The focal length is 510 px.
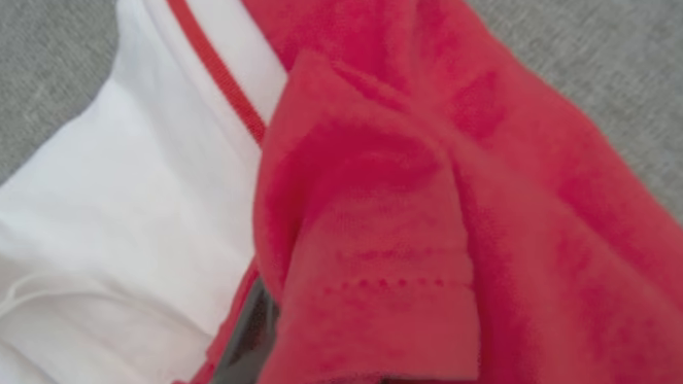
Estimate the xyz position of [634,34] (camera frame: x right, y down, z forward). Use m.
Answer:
(0.056, -0.030, 0.107)

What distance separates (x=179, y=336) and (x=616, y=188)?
94 millimetres

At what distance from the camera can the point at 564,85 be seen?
10.8cm

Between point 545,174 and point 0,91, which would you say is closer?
point 545,174

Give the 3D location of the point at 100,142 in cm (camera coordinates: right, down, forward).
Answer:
(-5.7, -1.2, 11.6)

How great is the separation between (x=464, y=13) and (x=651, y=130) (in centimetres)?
4.2

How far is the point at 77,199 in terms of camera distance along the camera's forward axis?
0.376 ft

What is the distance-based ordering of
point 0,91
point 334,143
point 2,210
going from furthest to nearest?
point 0,91, point 2,210, point 334,143

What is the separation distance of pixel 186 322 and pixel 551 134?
8.5 centimetres

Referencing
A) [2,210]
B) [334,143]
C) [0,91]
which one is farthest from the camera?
[0,91]

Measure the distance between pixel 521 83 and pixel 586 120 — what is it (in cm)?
1.4

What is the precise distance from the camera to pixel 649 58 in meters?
0.11

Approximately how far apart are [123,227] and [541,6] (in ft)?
0.33

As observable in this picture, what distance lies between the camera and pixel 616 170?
0.330 ft

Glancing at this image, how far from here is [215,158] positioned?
0.11 metres

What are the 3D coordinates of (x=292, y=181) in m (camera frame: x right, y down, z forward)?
(-0.009, -0.002, 0.091)

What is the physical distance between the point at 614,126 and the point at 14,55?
155mm

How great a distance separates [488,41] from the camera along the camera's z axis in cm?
10.9

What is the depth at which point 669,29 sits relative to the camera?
106 millimetres

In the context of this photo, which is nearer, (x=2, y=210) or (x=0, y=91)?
(x=2, y=210)

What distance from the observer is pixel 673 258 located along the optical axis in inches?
3.78

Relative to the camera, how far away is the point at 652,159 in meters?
0.10
